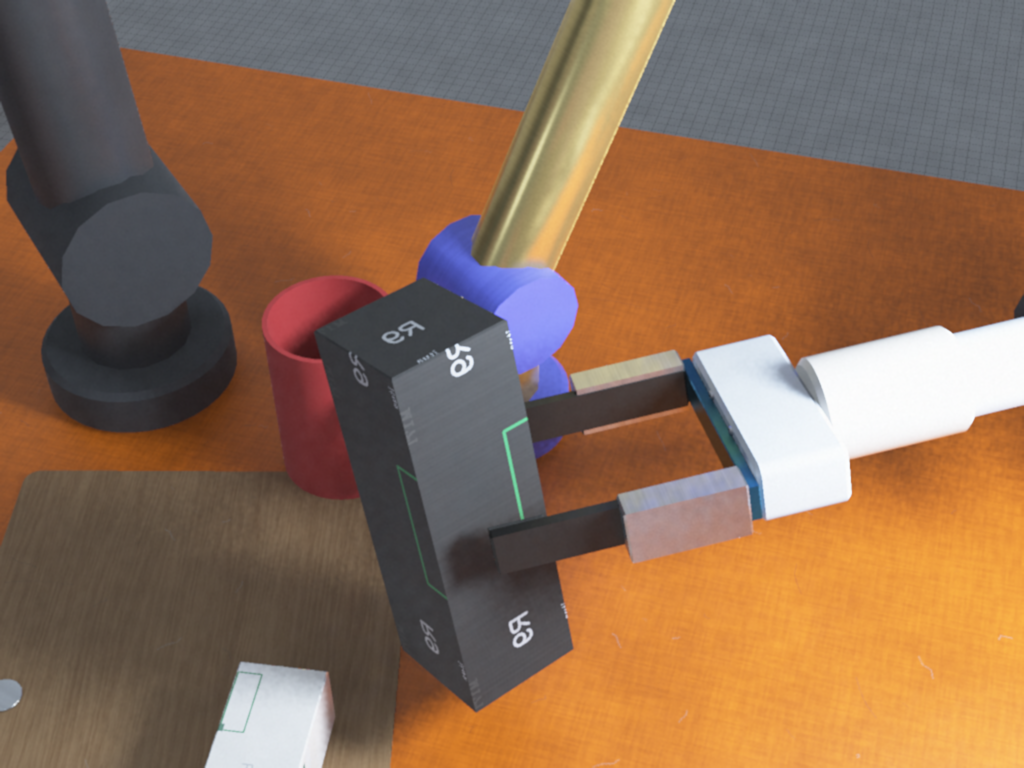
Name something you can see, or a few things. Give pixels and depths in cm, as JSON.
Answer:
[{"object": "box", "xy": [446, 484], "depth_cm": 69.6}]

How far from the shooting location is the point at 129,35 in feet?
8.659

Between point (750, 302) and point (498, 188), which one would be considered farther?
point (750, 302)

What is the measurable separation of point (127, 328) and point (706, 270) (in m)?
0.406

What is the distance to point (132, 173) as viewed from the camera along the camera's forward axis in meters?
0.888

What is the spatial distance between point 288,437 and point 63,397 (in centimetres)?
16.6

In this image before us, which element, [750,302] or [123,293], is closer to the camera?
[123,293]

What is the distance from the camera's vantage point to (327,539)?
2.986 feet

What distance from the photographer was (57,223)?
883mm

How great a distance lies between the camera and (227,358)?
0.997 m

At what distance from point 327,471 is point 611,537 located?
0.859 ft

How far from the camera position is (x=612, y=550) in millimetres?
903

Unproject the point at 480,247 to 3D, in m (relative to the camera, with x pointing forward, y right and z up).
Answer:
(0.882, -0.018, 0.079)

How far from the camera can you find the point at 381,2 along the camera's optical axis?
2710 mm

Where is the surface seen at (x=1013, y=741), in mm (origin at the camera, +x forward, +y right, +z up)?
(804, 264, -188)

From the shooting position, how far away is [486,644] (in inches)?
29.42

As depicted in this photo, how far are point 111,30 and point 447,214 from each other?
355mm

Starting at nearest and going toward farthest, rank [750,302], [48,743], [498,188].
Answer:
[48,743]
[498,188]
[750,302]
